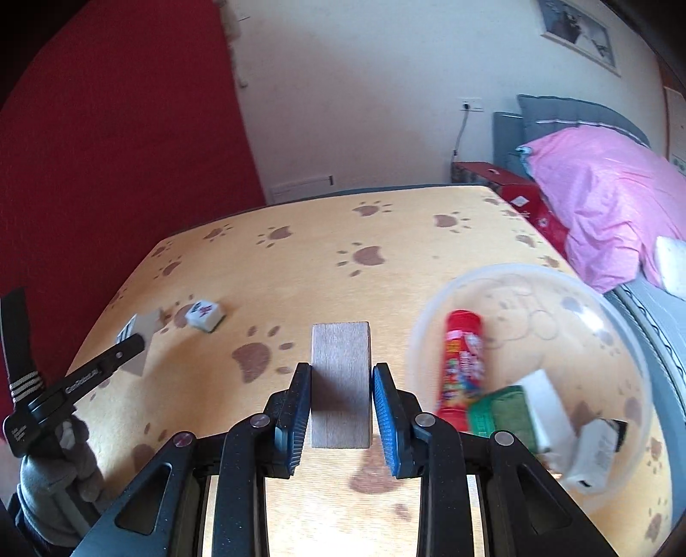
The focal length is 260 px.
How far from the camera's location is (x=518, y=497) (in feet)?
0.133

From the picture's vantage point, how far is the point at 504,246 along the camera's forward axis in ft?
0.972

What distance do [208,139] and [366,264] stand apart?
1020 millimetres

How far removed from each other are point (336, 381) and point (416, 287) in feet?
0.583

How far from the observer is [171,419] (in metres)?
0.187

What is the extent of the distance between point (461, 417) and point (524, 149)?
62.76 inches

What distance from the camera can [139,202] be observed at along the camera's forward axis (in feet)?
1.613

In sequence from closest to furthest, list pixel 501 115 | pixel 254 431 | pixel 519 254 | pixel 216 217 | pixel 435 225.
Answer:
pixel 254 431 < pixel 519 254 < pixel 435 225 < pixel 216 217 < pixel 501 115

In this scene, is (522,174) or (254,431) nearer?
(254,431)

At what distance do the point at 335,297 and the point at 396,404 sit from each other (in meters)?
0.191

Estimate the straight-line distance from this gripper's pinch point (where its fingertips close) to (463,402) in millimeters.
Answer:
76

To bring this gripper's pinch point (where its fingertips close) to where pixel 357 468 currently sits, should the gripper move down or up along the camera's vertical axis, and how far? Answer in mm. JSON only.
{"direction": "down", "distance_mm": 72}

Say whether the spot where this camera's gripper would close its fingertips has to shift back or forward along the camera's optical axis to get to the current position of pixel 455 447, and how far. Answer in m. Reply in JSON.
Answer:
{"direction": "back", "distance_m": 0.068}

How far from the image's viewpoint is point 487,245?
30.2 cm

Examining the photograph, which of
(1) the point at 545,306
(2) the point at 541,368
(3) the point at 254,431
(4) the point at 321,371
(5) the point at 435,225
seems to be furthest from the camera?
(5) the point at 435,225

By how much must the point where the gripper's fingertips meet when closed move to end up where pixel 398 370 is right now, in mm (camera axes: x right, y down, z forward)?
(41, 17, 70)

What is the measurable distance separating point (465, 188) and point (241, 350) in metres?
0.481

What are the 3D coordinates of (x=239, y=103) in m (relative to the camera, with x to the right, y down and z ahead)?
(-0.629, -1.190, 1.157)

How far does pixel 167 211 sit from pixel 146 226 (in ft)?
0.373

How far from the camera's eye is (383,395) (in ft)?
0.305

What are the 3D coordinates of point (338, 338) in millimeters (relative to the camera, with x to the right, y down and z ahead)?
(-3, 17, 123)

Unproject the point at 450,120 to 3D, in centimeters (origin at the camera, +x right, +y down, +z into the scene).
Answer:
(64.0, -110.4, 122.9)

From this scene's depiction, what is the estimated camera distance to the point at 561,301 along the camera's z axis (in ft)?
0.697

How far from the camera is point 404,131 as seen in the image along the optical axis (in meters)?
1.307

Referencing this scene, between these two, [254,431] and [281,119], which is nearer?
[254,431]

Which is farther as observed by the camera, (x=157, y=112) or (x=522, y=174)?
(x=522, y=174)

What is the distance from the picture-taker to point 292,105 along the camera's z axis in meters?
1.201
